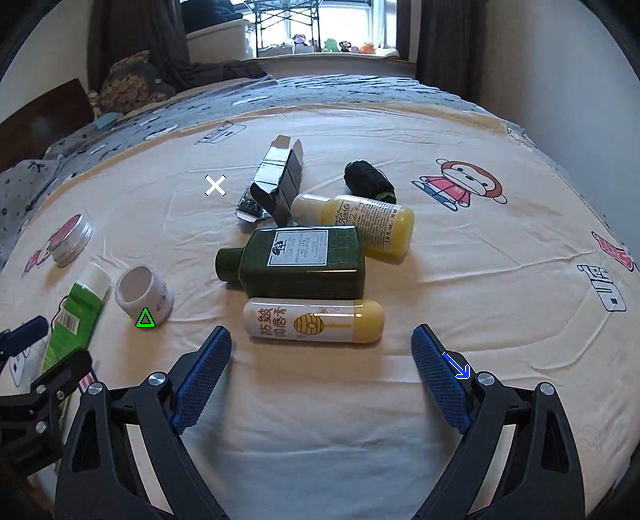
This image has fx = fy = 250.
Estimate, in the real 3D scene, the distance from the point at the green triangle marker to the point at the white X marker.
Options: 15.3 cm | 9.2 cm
15.3 cm
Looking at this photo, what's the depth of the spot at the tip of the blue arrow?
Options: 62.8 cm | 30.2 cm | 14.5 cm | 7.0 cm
7.0 cm
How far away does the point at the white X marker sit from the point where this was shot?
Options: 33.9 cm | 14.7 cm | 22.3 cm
22.3 cm
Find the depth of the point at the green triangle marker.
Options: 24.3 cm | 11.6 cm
11.6 cm
